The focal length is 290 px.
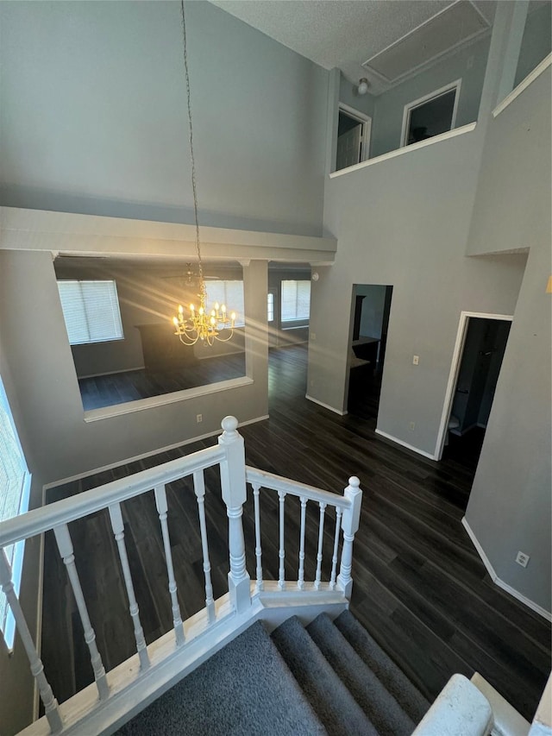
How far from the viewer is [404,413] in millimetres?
4137

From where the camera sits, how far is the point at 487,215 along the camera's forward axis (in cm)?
277

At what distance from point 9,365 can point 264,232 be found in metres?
3.30

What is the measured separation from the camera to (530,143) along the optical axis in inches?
85.9

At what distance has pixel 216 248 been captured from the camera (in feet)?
11.8

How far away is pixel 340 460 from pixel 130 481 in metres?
3.24

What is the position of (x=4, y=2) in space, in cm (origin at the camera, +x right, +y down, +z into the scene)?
(-230, -310, 243)

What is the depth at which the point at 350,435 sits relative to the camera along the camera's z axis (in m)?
4.45

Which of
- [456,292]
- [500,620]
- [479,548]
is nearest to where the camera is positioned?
[500,620]

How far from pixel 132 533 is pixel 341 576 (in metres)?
1.93

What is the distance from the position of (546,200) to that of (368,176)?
2.55 meters

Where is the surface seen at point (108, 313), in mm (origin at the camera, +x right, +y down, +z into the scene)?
(-4032, -1306, 6898)

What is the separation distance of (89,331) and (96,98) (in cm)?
501

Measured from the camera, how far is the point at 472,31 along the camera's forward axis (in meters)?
3.75

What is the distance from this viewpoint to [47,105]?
2723mm

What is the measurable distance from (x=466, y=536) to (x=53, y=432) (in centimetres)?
440

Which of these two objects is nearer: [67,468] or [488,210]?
[488,210]

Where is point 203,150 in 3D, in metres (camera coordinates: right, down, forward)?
(-0.90, -2.73, 3.60)

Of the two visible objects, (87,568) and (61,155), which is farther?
(61,155)

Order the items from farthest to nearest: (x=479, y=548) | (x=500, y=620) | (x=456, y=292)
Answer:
(x=456, y=292), (x=479, y=548), (x=500, y=620)

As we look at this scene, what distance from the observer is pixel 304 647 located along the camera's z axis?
1.57 metres

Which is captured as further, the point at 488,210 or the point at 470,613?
the point at 488,210

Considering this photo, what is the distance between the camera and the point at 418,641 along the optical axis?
1.95 m
